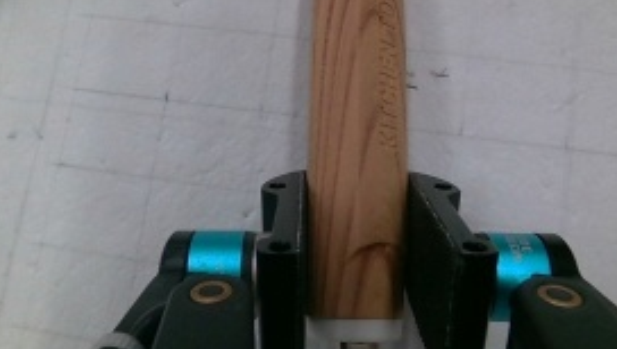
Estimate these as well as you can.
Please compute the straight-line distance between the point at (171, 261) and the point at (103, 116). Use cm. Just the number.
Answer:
6.1
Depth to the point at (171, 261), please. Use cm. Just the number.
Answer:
7.7
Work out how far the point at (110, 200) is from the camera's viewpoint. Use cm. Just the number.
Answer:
11.8
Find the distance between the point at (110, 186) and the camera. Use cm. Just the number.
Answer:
11.9
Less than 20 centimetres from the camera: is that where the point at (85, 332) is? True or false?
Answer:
True
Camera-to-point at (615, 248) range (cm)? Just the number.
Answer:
10.8
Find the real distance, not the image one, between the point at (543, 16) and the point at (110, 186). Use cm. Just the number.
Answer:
11.2
